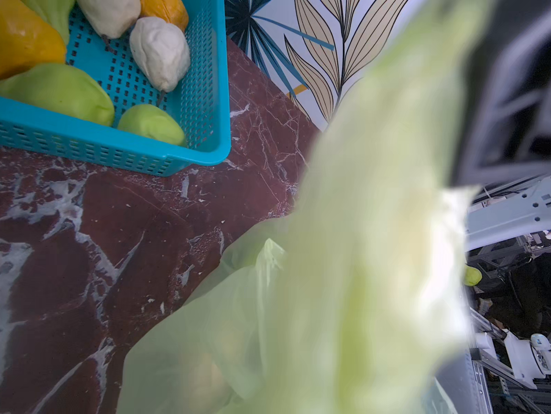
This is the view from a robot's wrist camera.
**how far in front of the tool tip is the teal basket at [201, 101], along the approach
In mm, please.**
277mm

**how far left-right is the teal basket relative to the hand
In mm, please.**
left 147mm

